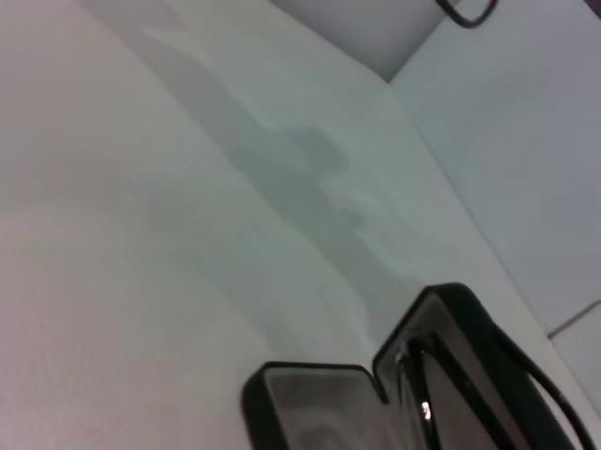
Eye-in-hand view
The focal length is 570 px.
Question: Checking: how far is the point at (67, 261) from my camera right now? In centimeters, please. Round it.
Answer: 20 cm

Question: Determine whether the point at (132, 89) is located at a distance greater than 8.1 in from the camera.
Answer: yes

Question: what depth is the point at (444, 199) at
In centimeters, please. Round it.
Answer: 56 cm

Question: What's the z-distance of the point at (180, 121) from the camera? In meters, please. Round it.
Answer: 0.32 m

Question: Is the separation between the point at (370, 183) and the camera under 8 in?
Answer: no

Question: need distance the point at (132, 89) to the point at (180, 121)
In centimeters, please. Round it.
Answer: 3 cm

